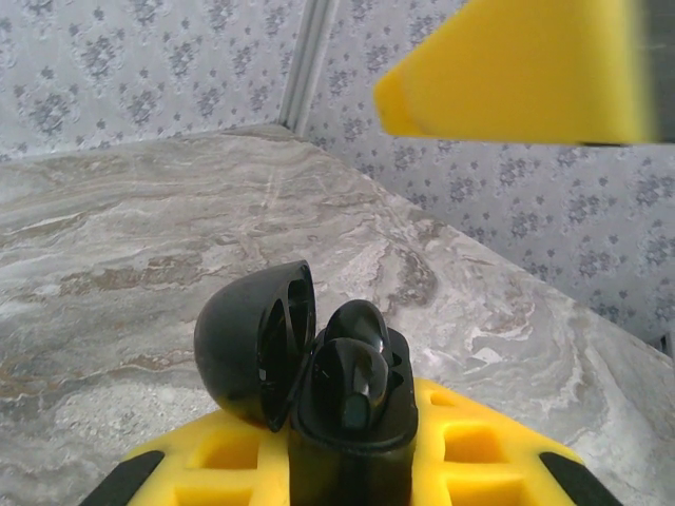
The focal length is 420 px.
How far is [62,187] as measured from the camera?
43.0 centimetres

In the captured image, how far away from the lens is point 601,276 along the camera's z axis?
0.623m

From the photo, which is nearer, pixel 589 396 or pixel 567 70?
pixel 567 70

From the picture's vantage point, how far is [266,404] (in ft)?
0.214

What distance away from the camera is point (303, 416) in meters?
0.063

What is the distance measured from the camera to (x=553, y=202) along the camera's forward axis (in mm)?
625

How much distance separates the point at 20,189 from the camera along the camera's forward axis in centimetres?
40.7

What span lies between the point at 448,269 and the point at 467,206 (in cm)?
20.2

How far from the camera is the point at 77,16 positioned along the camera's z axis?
445 mm

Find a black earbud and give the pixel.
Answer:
(353, 372)

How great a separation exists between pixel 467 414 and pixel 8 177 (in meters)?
0.510

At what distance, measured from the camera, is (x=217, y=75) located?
0.639m

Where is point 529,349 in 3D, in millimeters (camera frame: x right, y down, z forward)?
(209, 107, 459)

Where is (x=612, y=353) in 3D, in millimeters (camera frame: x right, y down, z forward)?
(331, 123, 504)

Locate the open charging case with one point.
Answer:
[347, 427]

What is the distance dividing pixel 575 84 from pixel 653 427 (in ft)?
1.633

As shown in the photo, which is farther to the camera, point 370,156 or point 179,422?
point 370,156

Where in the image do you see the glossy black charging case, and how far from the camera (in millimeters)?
[347,464], 58 millimeters

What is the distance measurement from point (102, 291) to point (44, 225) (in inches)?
4.09

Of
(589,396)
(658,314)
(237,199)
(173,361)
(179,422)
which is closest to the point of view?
(179,422)
